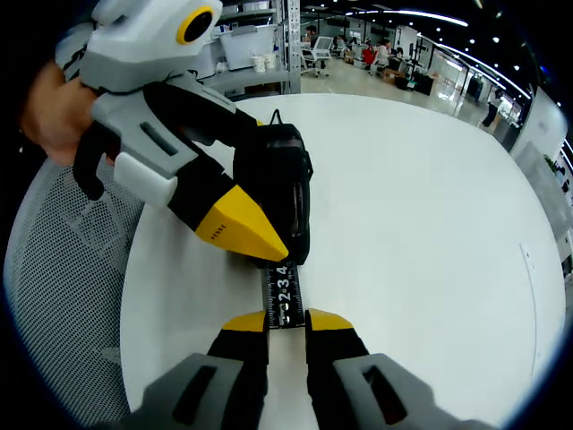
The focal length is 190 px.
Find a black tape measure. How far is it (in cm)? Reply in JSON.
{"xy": [285, 311], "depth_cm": 11.2}
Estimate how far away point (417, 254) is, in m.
0.148
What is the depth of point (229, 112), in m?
0.127
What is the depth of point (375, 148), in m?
0.237
